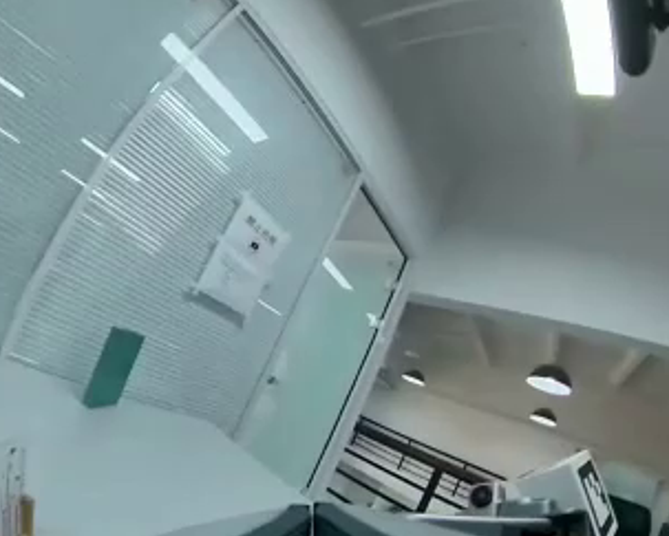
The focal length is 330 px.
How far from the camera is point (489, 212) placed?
9.108 feet

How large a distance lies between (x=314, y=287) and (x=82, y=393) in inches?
50.36

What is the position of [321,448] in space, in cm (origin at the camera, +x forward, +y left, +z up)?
(211.1, 8.6, -126.6)

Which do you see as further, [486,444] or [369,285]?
[486,444]

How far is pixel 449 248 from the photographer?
2.766m

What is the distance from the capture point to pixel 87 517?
341 mm

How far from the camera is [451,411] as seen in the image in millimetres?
4900

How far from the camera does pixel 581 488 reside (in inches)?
6.13

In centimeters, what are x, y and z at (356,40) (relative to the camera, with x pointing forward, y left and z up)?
(194.5, -14.3, 140.6)

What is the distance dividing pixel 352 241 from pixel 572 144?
1966 mm

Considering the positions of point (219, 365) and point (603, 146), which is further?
point (603, 146)

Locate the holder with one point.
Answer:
[1,521]

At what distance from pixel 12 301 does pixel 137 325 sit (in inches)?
17.64

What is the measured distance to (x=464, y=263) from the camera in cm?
261.0

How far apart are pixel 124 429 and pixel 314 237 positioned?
131.5cm

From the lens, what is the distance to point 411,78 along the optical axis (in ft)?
7.937

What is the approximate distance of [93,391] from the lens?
791 millimetres

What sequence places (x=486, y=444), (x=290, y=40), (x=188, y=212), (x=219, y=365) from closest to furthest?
(x=188, y=212), (x=219, y=365), (x=290, y=40), (x=486, y=444)
